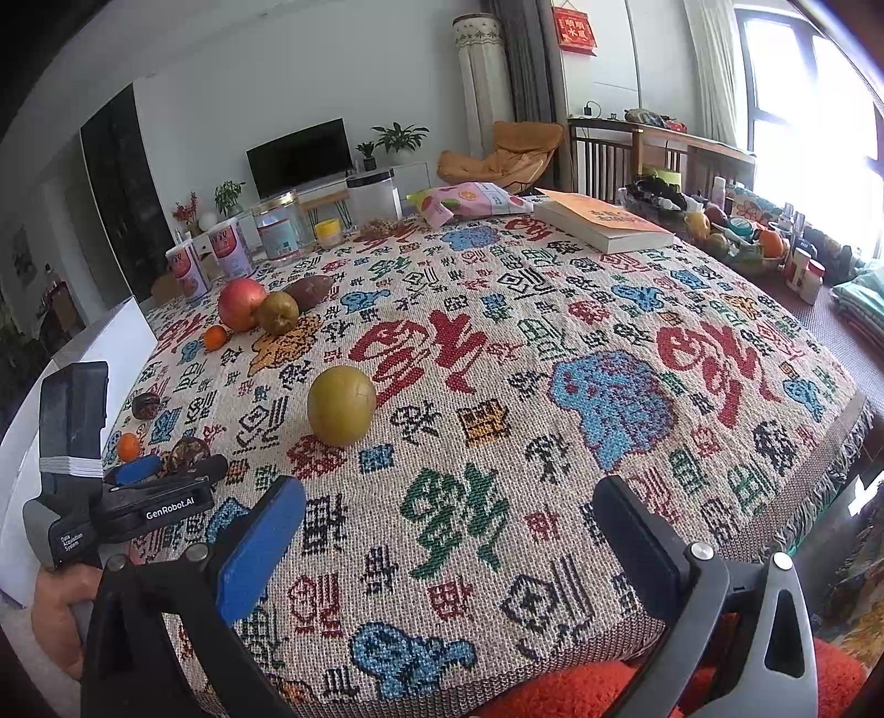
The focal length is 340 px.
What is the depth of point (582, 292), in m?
0.33
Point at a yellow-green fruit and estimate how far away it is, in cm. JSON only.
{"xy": [342, 400], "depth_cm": 20.4}
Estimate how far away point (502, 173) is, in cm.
172.3
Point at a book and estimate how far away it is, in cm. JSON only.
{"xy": [609, 228], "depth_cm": 38.8}
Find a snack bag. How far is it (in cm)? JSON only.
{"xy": [437, 205], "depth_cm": 51.4}
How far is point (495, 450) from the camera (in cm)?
20.8
